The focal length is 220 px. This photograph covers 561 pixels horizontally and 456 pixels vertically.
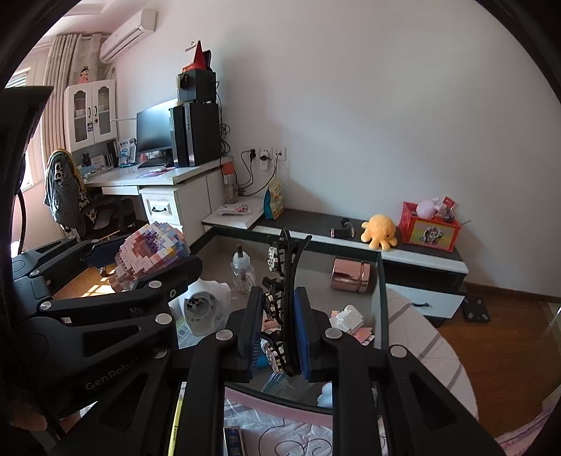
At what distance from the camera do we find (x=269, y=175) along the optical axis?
1.28 meters

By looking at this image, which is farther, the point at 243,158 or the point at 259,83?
the point at 243,158

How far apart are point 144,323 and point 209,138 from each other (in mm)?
1256

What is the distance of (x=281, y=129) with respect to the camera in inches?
44.58

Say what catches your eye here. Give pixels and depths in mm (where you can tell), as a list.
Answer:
- white gadget (207,309): 154 mm
- black hair clip (286,274): 129 mm
- brick model (151,253): 126 mm
- rose-gold can (351,275): 274 mm
- glass bottle (242,270)

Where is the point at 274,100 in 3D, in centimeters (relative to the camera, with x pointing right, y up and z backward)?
(-1.1, 80.6, -105.9)

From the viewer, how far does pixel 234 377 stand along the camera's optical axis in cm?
6.2

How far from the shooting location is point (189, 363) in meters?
0.06

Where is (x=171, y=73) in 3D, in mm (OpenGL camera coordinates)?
(-805, 1280, -1137)

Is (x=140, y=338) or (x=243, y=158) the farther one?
(x=243, y=158)

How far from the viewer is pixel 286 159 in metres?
1.21

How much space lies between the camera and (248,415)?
153mm

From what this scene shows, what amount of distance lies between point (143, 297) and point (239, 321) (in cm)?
4.8

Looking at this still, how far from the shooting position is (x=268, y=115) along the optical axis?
1.11 m

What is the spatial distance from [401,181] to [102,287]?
214.6 cm

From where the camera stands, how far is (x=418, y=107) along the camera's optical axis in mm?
801

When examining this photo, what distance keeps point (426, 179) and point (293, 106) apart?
2.787 ft

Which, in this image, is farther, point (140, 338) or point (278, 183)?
point (278, 183)
